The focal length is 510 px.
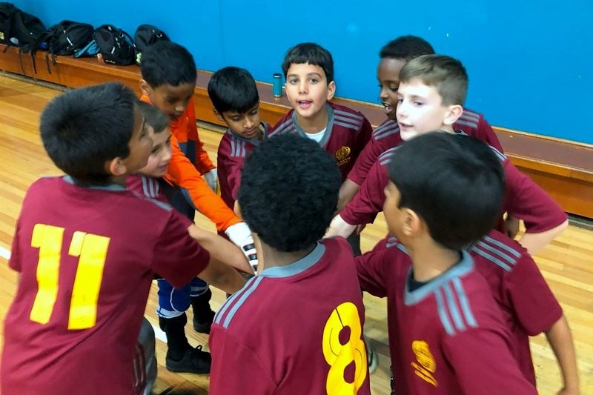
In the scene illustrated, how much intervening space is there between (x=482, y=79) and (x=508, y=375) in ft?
9.26

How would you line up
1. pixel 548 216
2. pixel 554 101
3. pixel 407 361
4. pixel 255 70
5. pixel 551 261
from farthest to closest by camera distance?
pixel 255 70 > pixel 554 101 > pixel 551 261 > pixel 548 216 > pixel 407 361

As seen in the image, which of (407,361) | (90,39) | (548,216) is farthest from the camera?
(90,39)

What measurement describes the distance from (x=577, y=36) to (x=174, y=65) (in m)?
2.39

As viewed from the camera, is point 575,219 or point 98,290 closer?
point 98,290

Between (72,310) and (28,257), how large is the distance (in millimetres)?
149

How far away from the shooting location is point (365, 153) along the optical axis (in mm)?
1612

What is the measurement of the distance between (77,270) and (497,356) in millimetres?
780

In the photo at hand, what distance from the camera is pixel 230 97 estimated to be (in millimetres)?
1719

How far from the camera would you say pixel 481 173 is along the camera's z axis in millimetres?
870

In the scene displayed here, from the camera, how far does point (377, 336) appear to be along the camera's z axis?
2051 mm

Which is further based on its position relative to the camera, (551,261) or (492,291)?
(551,261)

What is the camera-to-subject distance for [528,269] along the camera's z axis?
103cm

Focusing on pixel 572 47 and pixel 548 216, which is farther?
pixel 572 47

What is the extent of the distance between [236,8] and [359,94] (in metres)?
1.30

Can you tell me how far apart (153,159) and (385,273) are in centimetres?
66

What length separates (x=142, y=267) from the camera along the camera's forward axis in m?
1.06

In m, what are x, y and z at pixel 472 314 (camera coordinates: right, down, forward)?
(0.28, 0.19, 0.83)

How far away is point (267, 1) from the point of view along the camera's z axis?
4.04 m

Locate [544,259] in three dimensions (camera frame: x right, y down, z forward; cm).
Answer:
(122, 30, 253)

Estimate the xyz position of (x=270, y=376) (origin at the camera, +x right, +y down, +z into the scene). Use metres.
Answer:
(-0.04, 0.29, 0.85)

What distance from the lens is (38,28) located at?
18.3 feet

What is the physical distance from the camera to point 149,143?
3.78ft
